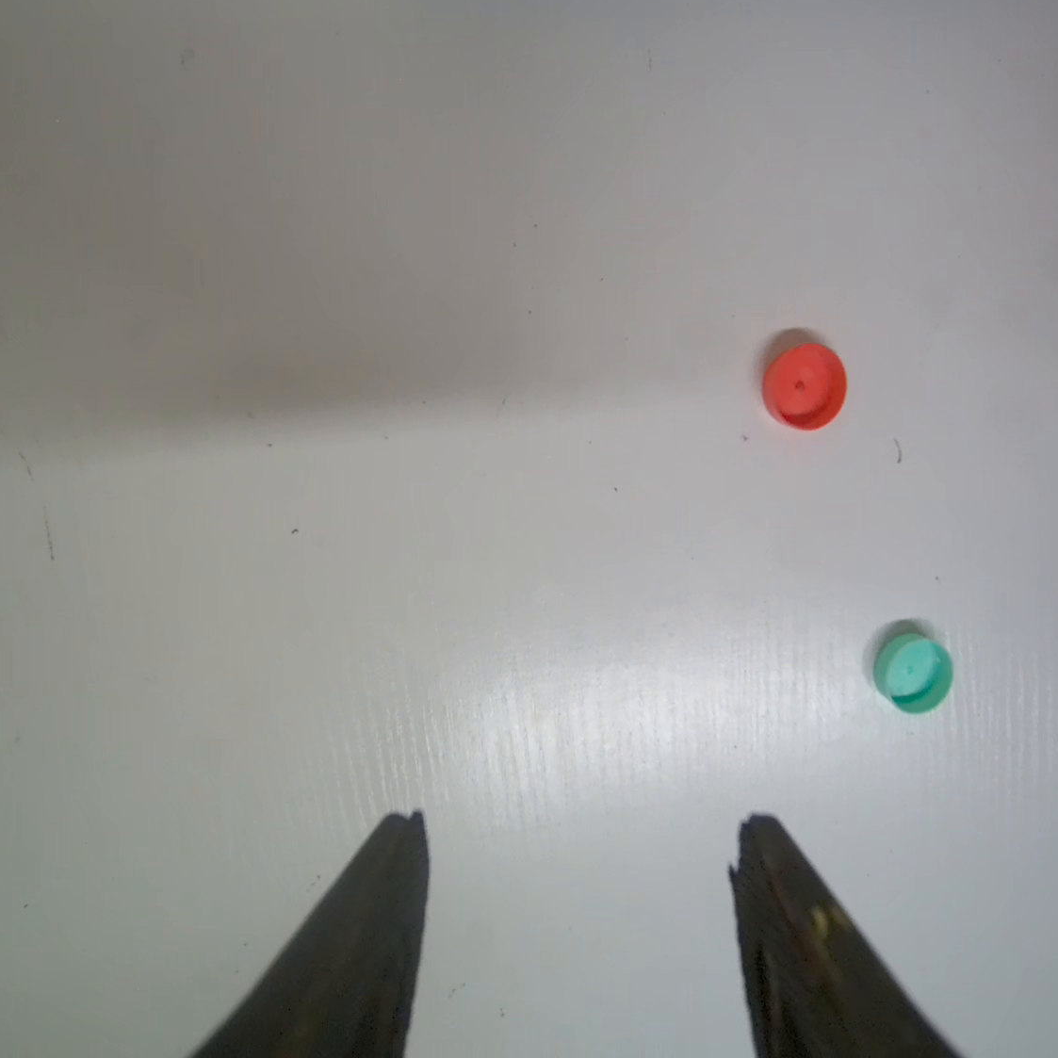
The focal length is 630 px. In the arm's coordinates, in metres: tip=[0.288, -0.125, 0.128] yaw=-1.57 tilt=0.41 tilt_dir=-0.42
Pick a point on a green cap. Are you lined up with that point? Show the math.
Green cap: at (915, 671)
Where the gripper would land: (520, 618)
Error right in the picture ~ 0.143 m
Error up in the picture ~ -0.025 m
Picture right, in the arm's axes = (cos(yaw), sin(yaw)) = (cos(-1.57), sin(-1.57)) = (0.001, -1.000)
Picture up, in the arm's axes = (-sin(yaw), cos(yaw)) = (1.000, 0.001)
Move = error right * picture right + error up * picture up = 0.143 * (0.001, -1.000) + (-0.025) * (1.000, 0.001) = (-0.025, -0.143) m
Target = tip + move = (0.288, -0.125) + (-0.025, -0.143) = (0.263, -0.268) m
Length of the move = sqrt((-0.025)**2 + (-0.143)**2) = 0.145 m
Lined up (within 0.02 m)? 0.145 >= 0.02, so no
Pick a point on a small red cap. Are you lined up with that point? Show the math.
Small red cap: at (807, 381)
Where the gripper would land: (520, 618)
Error right in the picture ~ 0.095 m
Error up in the picture ~ 0.073 m
Picture right, in the arm's axes = (cos(yaw), sin(yaw)) = (cos(-1.57), sin(-1.57)) = (0.001, -1.000)
Picture up, in the arm's axes = (-sin(yaw), cos(yaw)) = (1.000, 0.001)
Move = error right * picture right + error up * picture up = 0.095 * (0.001, -1.000) + 0.073 * (1.000, 0.001) = (0.073, -0.095) m
Target = tip + move = (0.288, -0.125) + (0.073, -0.095) = (0.361, -0.220) m
Length of the move = sqrt(0.073**2 + (-0.095)**2) = 0.120 m
Lined up (within 0.02 m)? 0.120 >= 0.02, so no
